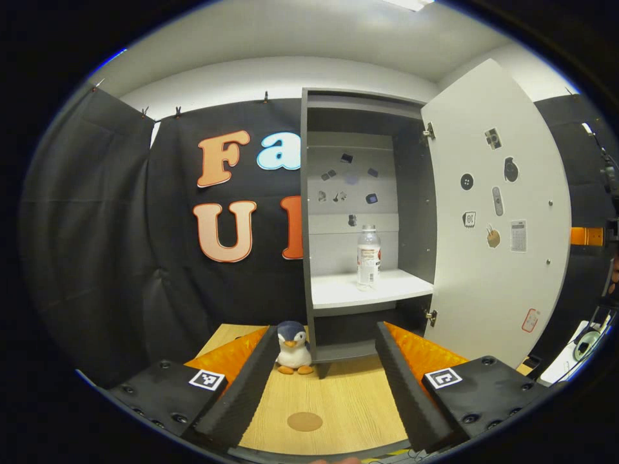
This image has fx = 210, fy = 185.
(1) What's the extra depth of pixel 316,194 beyond pixel 469,232?
Solution: It's 40.9 cm farther away.
(2) Which of pixel 218,196 and pixel 378,318 is at the front, depth-wise?
Solution: pixel 378,318
(3) Pixel 401,245 to pixel 218,196, how far?
Solution: They're about 85.7 cm apart.
